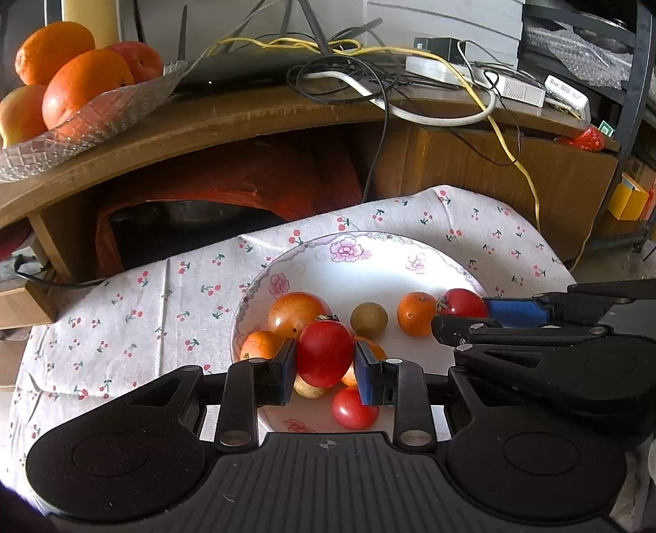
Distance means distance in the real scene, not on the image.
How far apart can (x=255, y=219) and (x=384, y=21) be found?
46.0 centimetres

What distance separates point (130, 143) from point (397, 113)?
0.714ft

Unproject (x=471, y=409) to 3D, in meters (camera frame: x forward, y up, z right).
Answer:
(0.068, -0.034, 0.037)

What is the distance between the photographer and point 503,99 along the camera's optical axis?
335 mm

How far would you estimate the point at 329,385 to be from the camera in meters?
0.146

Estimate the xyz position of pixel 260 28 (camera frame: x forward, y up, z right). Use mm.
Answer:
(403, 442, -119)

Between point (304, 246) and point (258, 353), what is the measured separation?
105mm

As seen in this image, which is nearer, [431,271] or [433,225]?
[431,271]

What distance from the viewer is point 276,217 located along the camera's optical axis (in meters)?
0.337

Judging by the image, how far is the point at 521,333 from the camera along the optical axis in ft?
0.346

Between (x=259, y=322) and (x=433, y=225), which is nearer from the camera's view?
(x=259, y=322)

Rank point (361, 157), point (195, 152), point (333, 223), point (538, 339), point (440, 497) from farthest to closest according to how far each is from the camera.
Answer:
point (361, 157)
point (195, 152)
point (333, 223)
point (538, 339)
point (440, 497)

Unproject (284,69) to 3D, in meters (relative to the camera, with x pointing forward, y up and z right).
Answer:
(0.279, 0.228, -0.047)

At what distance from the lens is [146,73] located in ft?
0.673

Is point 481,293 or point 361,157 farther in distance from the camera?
point 361,157

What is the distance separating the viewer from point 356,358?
0.452ft

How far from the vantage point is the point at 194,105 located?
23.9 centimetres

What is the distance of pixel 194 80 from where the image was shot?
0.269 m

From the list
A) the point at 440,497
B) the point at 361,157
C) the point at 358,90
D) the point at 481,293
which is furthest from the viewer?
the point at 361,157

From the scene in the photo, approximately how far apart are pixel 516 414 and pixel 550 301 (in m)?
0.113

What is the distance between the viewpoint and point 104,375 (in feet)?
0.636

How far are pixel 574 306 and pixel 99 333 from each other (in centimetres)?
35.8

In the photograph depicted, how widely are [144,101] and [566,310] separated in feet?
1.070
